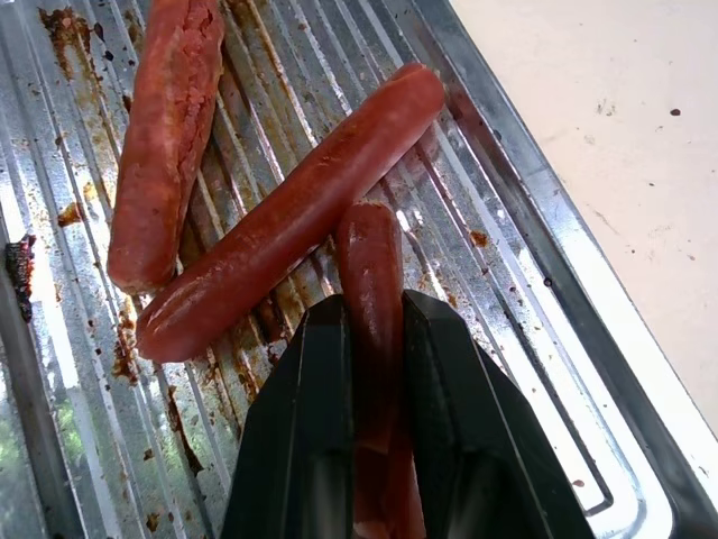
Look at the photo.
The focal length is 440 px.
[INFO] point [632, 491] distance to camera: 0.097 meters
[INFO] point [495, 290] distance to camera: 0.111 meters
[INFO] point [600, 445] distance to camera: 0.101 meters
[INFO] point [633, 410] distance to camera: 0.101 meters
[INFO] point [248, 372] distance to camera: 0.106 meters
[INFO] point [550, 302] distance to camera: 0.109 meters
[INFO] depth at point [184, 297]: 0.097 meters
